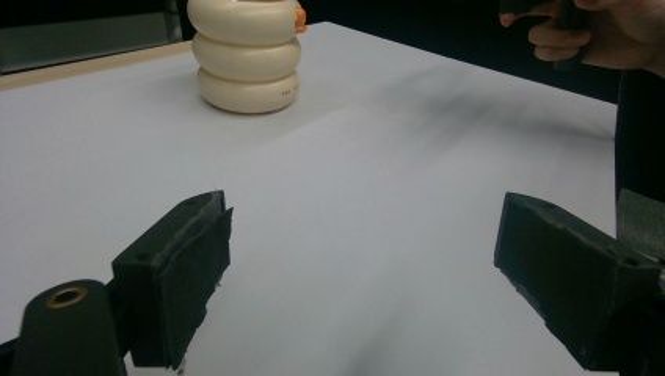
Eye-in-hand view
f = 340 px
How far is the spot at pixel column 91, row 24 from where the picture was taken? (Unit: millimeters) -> That's 1468 mm.
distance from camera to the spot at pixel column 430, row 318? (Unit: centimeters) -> The depth is 18.5 cm.
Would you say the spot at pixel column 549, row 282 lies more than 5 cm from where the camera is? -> Yes
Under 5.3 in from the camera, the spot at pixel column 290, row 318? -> No
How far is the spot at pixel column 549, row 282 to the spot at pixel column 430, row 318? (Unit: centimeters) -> I get 11.7 cm.
